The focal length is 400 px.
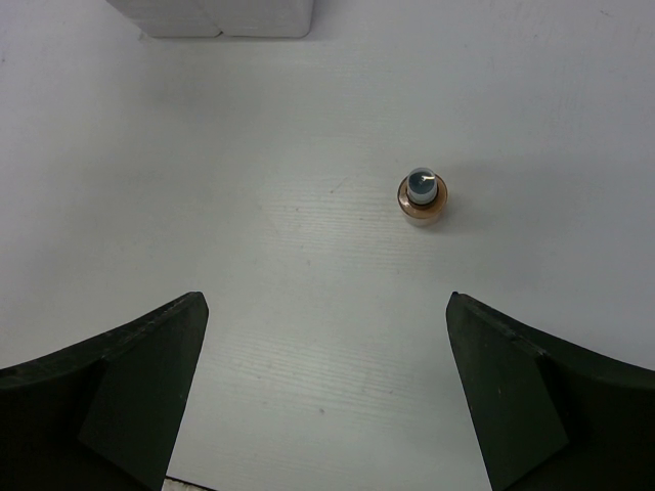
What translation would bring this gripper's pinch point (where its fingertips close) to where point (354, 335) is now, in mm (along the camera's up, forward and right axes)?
(-59, 204, 27)

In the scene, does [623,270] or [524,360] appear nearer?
[524,360]

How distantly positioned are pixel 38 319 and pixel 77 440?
451 mm

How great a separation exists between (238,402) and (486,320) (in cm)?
31.9

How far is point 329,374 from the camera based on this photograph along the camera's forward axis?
1.170 feet

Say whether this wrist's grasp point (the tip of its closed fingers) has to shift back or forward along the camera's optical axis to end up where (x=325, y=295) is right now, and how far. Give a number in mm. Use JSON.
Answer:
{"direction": "forward", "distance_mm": 213}

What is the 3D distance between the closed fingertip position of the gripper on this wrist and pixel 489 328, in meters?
0.061

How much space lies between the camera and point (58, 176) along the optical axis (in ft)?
1.447

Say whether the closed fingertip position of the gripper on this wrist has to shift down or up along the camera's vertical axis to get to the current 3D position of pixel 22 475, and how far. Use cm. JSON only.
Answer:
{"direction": "down", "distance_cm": 1.7}

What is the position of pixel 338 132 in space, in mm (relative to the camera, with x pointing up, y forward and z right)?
(102, 369, 13)

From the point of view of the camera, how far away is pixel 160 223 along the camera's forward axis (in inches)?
16.00

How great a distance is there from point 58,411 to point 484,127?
0.349 metres

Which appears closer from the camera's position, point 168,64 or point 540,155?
point 540,155

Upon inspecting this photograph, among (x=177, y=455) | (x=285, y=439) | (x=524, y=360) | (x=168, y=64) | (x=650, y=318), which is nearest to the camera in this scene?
(x=524, y=360)

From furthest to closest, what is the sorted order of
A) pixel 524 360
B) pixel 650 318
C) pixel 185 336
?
pixel 650 318 > pixel 185 336 > pixel 524 360

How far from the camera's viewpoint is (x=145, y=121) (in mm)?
419

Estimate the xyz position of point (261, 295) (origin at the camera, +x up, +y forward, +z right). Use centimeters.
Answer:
(-4.8, 37.6, -5.8)

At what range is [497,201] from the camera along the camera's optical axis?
1.090 ft

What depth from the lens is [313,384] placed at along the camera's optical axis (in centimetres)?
35.9

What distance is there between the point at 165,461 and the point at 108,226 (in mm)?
364

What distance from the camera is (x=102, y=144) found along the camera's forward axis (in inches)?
16.92

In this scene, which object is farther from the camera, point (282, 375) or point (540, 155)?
point (282, 375)

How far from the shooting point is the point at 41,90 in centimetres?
45.5

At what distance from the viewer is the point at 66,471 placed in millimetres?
72

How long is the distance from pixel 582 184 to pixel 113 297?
1.466 feet

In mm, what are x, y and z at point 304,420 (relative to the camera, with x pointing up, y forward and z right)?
(-158, 360, -17)

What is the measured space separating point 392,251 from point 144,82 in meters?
0.314
